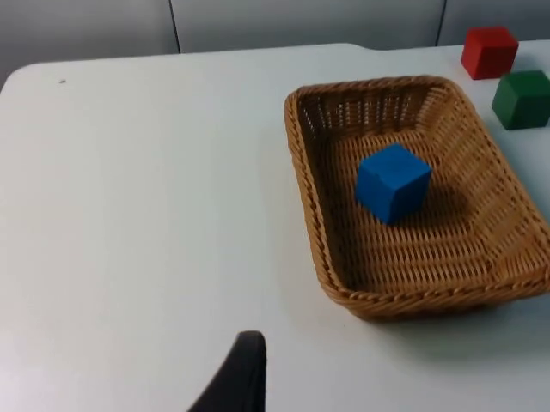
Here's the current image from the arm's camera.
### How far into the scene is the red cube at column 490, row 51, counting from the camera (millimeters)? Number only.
685

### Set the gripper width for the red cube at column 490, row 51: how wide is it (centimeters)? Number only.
6.9

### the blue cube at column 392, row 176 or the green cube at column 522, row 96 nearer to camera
blue cube

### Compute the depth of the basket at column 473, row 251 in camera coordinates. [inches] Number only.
20.0

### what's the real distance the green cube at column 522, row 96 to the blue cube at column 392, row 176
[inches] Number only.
8.8

